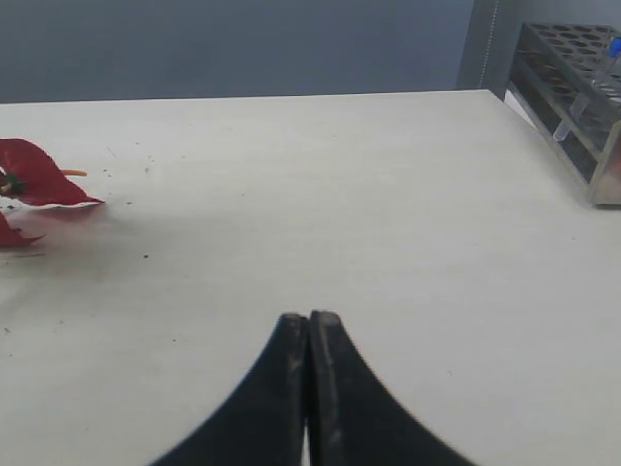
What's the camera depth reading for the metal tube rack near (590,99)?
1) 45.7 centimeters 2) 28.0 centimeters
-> 1)
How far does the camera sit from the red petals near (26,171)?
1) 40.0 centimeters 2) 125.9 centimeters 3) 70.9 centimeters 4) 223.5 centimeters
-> 1)
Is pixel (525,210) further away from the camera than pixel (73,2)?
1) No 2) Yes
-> 1)
